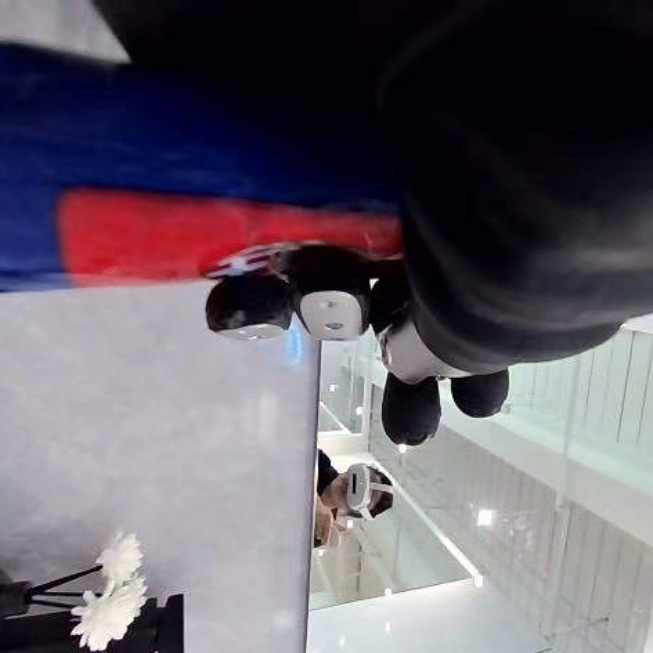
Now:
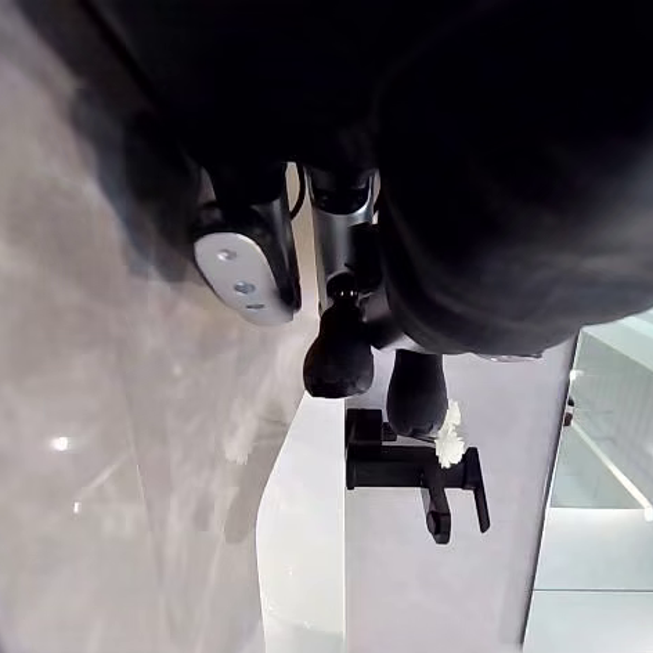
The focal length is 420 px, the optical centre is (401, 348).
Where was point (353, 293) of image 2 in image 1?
moved
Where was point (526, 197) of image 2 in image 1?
on the gripper
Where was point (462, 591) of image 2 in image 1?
out of view
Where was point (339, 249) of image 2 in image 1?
moved
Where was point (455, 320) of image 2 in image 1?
on the gripper
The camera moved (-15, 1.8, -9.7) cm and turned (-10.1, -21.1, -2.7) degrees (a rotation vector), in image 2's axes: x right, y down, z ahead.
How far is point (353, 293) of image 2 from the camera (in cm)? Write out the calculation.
In image 1: it moved, so can't triangulate
Depth by eye ≈ 10.9 cm
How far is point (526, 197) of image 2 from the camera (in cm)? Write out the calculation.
In image 1: it moves with the camera, so can't triangulate
Depth by eye ≈ 4.9 cm
